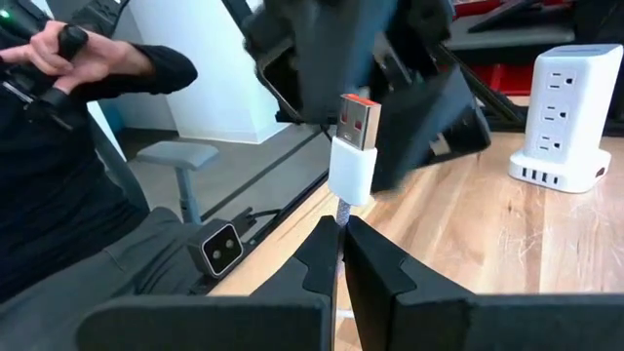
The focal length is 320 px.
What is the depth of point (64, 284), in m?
0.504
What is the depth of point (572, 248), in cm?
28.8
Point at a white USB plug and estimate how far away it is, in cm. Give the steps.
Pixel: (354, 151)
Edge pixels: (345, 202), (362, 98)
Size in pixels = √((362 - 345)² + (202 - 98)²) = 105 px
Physical size ≈ 2.9 cm
Depth = focal length × physical size / size in pixels = 320 × 2.9 / 105 = 8.8 cm
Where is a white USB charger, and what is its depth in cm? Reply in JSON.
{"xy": [560, 162], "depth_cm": 35.3}
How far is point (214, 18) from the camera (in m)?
2.467
